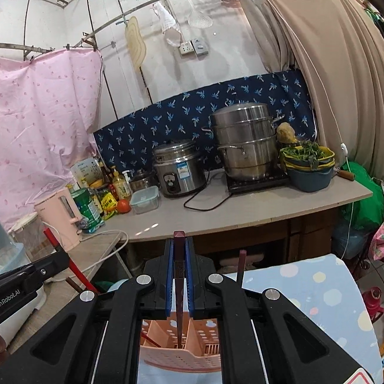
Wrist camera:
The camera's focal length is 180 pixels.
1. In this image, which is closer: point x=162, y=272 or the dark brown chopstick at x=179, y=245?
Point x=162, y=272
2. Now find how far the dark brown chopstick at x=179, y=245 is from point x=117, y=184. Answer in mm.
1026 millimetres
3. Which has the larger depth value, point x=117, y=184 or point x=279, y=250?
Point x=117, y=184
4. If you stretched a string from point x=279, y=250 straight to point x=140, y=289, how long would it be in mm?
949 millimetres
